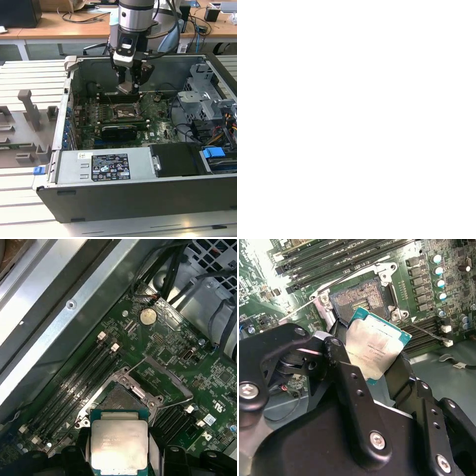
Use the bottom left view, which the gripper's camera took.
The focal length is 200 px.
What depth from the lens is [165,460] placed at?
0.102 m

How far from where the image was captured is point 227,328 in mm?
193

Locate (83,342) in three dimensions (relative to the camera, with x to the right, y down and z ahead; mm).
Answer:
(-44, -19, 243)

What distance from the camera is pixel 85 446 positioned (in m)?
0.122

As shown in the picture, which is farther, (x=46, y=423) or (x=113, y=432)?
(x=46, y=423)

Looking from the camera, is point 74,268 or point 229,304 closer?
point 74,268

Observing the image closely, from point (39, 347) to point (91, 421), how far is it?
7.7 cm

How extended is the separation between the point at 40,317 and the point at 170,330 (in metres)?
0.187

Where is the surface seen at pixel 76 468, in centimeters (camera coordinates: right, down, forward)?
(-2.0, 5.3, 9.0)

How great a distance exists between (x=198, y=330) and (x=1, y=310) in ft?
0.861

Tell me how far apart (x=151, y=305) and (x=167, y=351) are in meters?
0.060

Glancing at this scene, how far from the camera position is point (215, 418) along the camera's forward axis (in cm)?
25.4

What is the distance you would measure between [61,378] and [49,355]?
9.5cm

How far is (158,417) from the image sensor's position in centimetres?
25.0

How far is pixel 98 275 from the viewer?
3.69 inches

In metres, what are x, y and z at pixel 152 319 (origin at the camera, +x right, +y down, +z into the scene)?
(0.041, -0.046, 0.240)

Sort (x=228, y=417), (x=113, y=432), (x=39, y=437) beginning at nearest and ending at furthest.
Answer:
(x=113, y=432), (x=39, y=437), (x=228, y=417)

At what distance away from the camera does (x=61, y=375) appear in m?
0.243

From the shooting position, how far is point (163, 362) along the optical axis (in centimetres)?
24.9

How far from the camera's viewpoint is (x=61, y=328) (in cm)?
9.4

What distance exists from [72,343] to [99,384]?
0.216 ft

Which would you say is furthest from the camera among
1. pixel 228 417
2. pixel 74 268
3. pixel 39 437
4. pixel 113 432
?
pixel 228 417

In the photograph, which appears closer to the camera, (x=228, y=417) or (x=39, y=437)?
(x=39, y=437)
